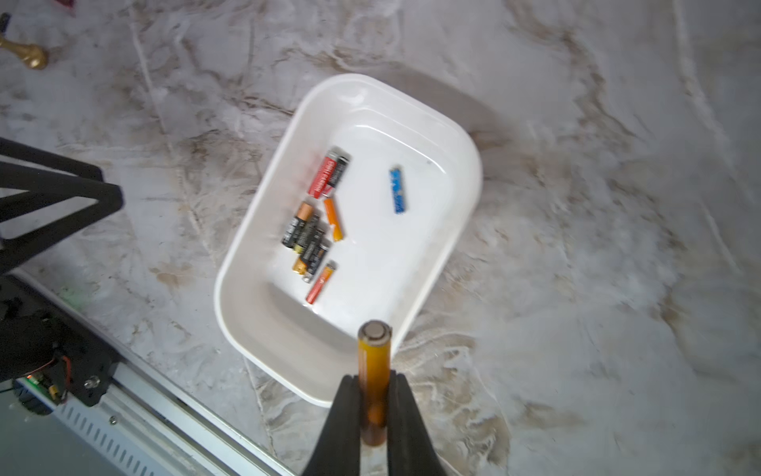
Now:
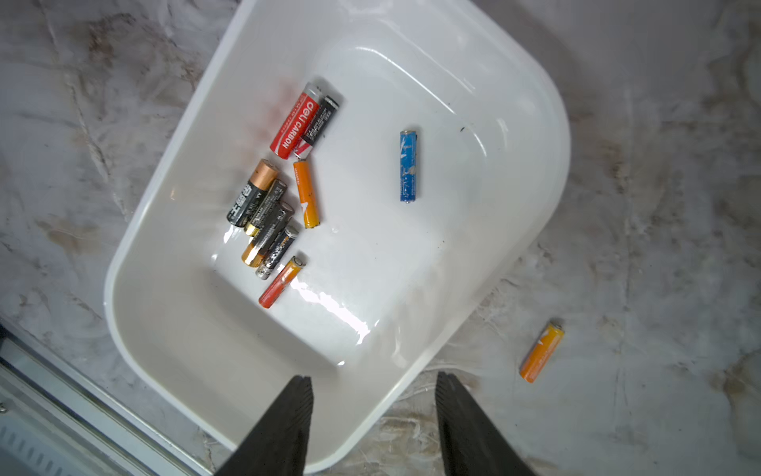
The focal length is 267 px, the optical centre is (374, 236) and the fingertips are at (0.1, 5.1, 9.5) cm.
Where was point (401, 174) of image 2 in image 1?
[393, 196]
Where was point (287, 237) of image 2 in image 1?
[322, 249]
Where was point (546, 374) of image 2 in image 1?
[524, 327]
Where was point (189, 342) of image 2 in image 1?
[261, 329]
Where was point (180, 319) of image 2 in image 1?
[254, 315]
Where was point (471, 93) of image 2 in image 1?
[430, 141]
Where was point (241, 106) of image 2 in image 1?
[291, 168]
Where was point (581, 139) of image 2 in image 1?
[508, 156]
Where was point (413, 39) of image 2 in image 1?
[390, 115]
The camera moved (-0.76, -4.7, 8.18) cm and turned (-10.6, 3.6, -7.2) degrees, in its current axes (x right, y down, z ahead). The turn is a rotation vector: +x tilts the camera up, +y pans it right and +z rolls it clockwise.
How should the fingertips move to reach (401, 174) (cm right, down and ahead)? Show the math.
Same point in image 1: (393, 196)
Lens distortion: small
Without the rotation = (393, 196) rotated by (10.6, -3.6, 7.2) degrees = (385, 146)
Disparity in y = 146 - 174 = -28 px
Pixels from centre = 146 - 236 = -90 px
Depth = (focal length × move down - pixels from centre × move ahead) / disparity = (267 × (-4.7) - (-90) × 8.18) / (-28) = (-1254.9 - (-736.2)) / (-28) = -518.7 / (-28) = 18.5 cm
Right of the camera ≈ 1.8 cm
Down from the camera ≈ -4.0 cm
From the fingertips = (right, down, depth) - fingertips = (1.8, -4.0, 18.5) - (0.1, 5.1, 9.5) = (1.7, -9.1, 9.0) cm
Is that point where the fingertips would close? no
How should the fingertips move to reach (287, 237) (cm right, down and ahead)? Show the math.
Same point in image 1: (322, 249)
Lens distortion: small
Without the rotation = (322, 249) rotated by (10.6, -3.6, 7.2) degrees = (306, 191)
Disparity in y = 191 - 237 = -46 px
Pixels from centre = 191 - 236 = -45 px
Depth = (focal length × move down - pixels from centre × move ahead) / disparity = (267 × (-4.7) - (-45) × 8.18) / (-46) = (-1254.9 - (-368.1)) / (-46) = -886.8 / (-46) = 19.3 cm
Right of the camera = (x - centre x) × depth / focal length = (287 - 374) × 19.3 / 267 = -6.3 cm
Down from the camera = (y - centre y) × depth / focal length = (237 - 236) × 19.3 / 267 = 0.1 cm
From the fingertips = (right, down, depth) - fingertips = (-6.3, 0.1, 19.3) - (0.1, 5.1, 9.5) = (-6.4, -5.0, 9.8) cm
Is that point where the fingertips would close? no
